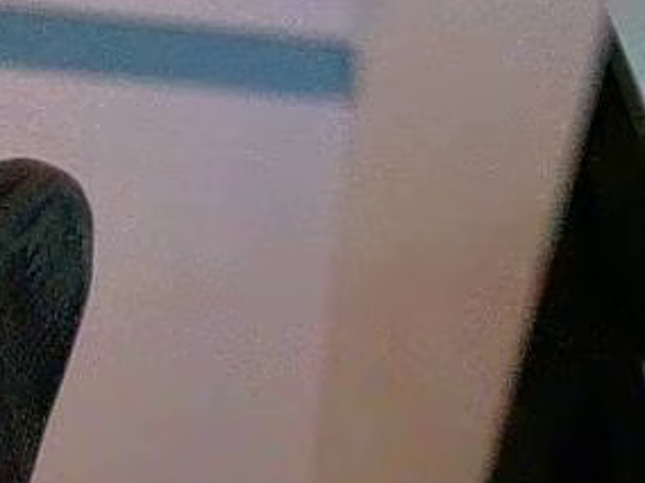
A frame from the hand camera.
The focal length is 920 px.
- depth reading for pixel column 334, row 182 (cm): 39.9
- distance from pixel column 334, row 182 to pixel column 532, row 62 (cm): 10.7
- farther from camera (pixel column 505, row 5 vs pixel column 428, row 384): pixel column 428, row 384
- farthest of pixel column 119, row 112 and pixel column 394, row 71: pixel column 119, row 112
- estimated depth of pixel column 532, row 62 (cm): 33.0
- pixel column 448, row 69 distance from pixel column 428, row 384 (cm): 17.7
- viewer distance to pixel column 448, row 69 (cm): 33.8
